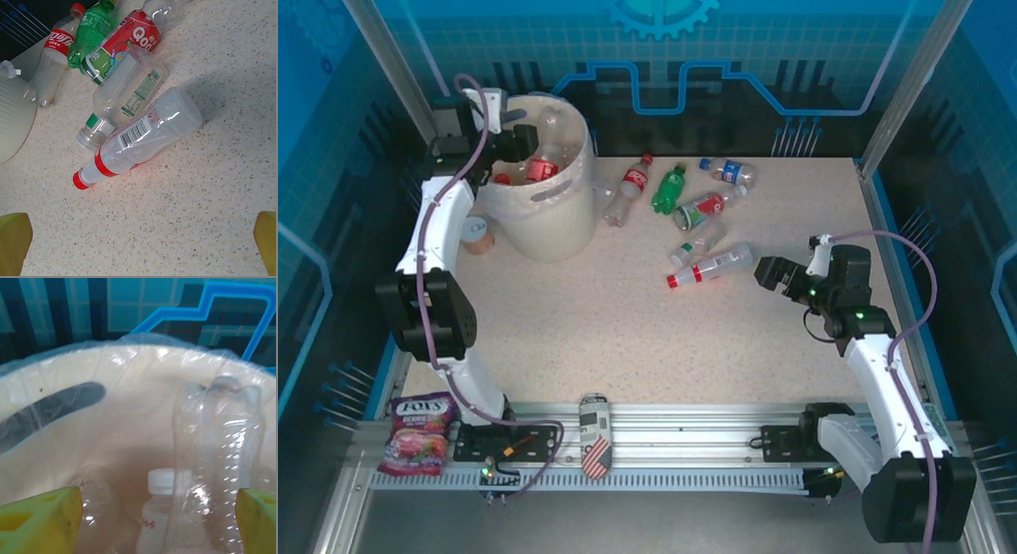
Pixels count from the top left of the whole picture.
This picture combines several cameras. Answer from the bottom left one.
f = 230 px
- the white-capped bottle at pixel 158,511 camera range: 182 millimeters
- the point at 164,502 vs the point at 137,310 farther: the point at 137,310
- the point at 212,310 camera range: 293 millimeters
